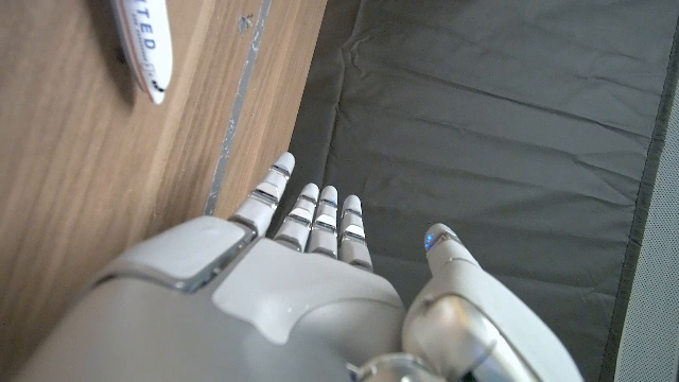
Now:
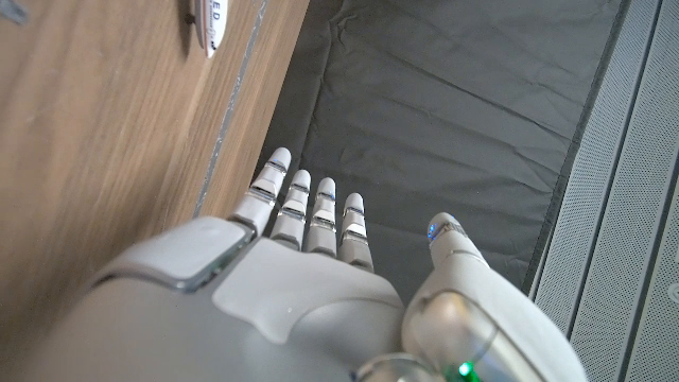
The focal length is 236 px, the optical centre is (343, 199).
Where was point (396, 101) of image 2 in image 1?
[421, 120]
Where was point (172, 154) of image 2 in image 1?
[128, 233]
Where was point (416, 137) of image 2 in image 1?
[449, 157]
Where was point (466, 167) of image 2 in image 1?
[515, 184]
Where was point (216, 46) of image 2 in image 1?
[164, 86]
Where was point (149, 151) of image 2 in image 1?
[76, 243]
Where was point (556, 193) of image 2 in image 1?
[639, 205]
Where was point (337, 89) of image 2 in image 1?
[355, 116]
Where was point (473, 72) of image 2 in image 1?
[510, 76]
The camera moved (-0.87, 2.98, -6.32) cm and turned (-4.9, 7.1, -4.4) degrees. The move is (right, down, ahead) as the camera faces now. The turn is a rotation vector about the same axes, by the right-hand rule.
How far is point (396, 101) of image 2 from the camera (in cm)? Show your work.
In image 1: (421, 120)
Lens distortion: small, but non-square pixels can throw off triangulation
Estimated depth ≈ 58.9 cm
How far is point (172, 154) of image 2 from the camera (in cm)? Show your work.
In image 1: (128, 233)
Lens distortion: small
Without the rotation = (128, 233) rotated by (4.9, -7.1, 4.4) degrees = (67, 196)
Parallax in x = 67 - 172 = -105 px
Pixels from centre = 67 - 343 = -276 px
Depth = (focal length × move right - pixels from centre × move ahead) / parallax = (236 × (-0.87) - (-276) × (-6.32)) / (-105) = (-205.32 - 1744.32) / (-105) = -1949.64 / (-105) = 18.6 cm
